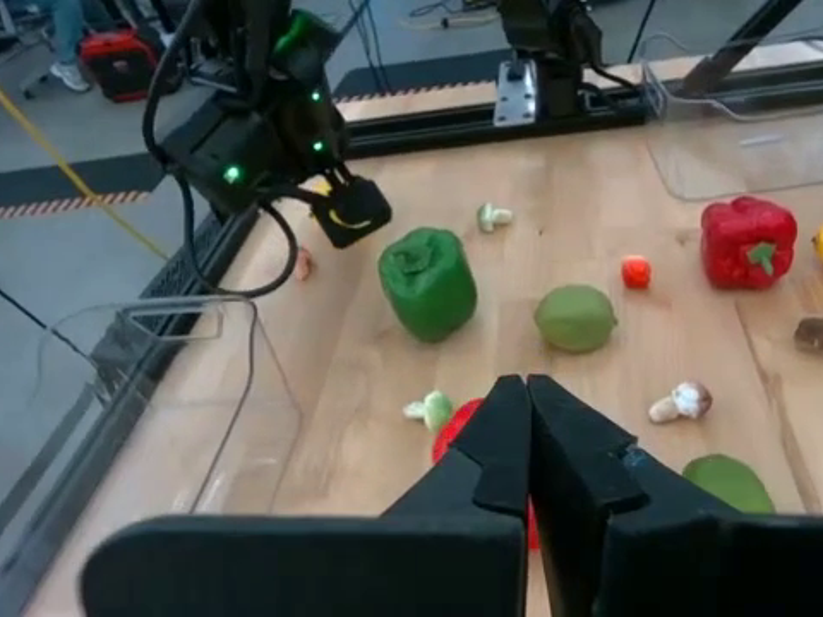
Prompt: Could a small rightward step, from the camera's view, help line the gripper up with the green pepper near (429, 281)?
Response: no

Prompt: If the picture were mirrored horizontally, on which side of the green pepper near (429, 281) would the red pepper near (746, 240) show up, right or left?
Response: left

